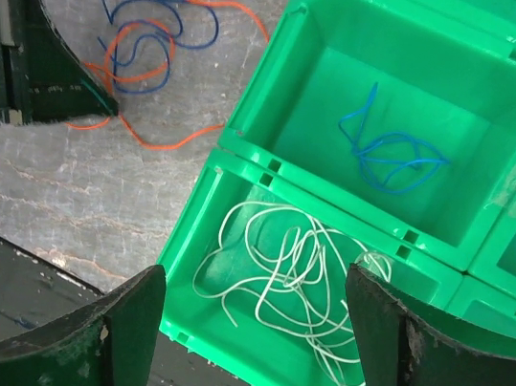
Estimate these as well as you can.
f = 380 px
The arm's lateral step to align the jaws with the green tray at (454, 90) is 13.7 cm right.
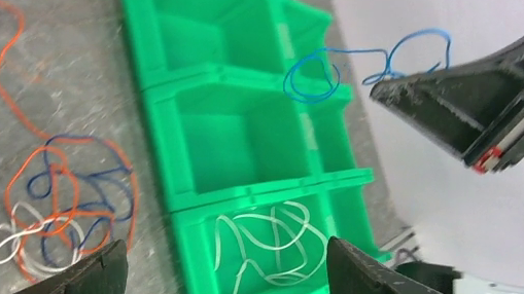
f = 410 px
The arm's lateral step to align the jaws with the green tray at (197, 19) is 3.7 cm left.
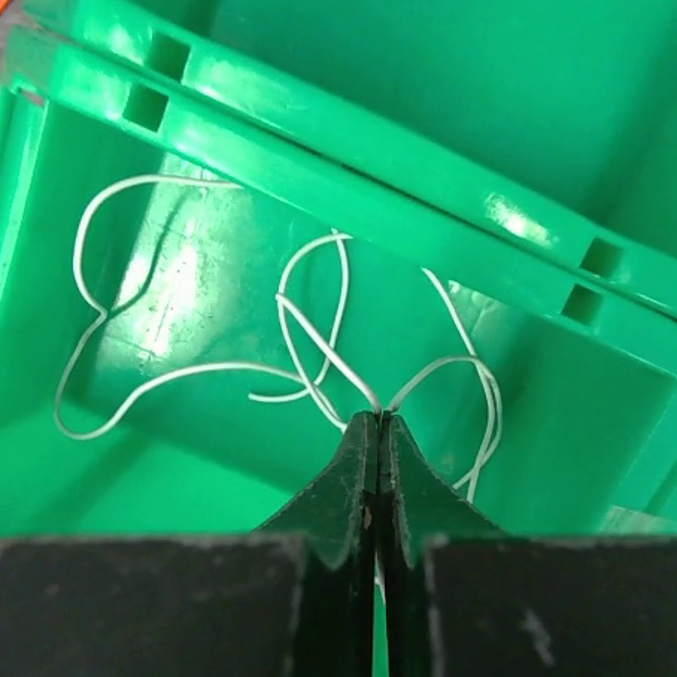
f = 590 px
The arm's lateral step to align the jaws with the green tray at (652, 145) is 8.4 cm right.
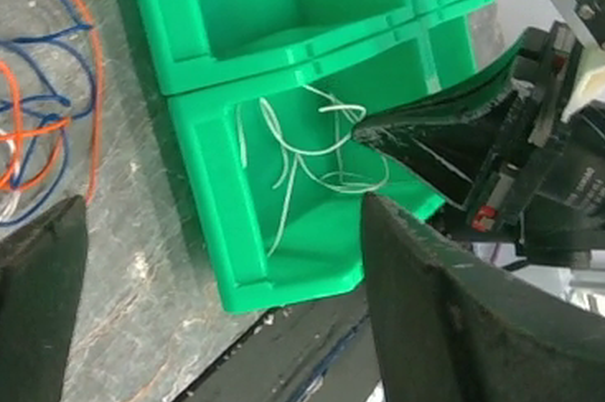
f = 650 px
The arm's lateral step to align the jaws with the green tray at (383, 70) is 10.5 cm right.
